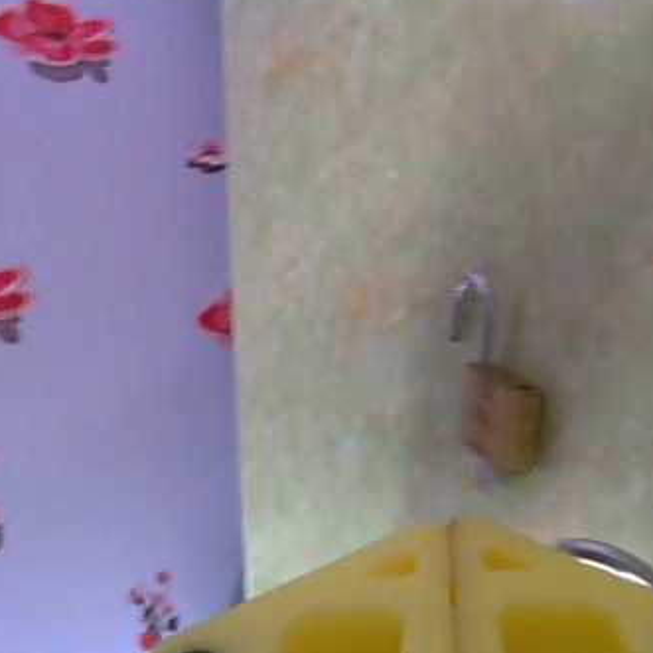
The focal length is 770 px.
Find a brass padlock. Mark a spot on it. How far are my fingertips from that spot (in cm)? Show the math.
Where the fingertips would meet: pixel (449, 558), depth ≈ 9.3 cm
Brass padlock: pixel (502, 409), depth ≈ 35.0 cm
Forward = object depth - fingertip depth = 35.0 - 9.3 = 25.7 cm
Right of the fingertips ≈ 2.8 cm
Down from the fingertips ≈ 3.2 cm
Distance = √(forward² + right² + down²) = √(25.7² + 2.8² + 3.2²) = 26.0 cm
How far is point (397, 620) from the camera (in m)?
0.07
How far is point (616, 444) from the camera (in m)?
0.31
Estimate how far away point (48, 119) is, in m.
0.75
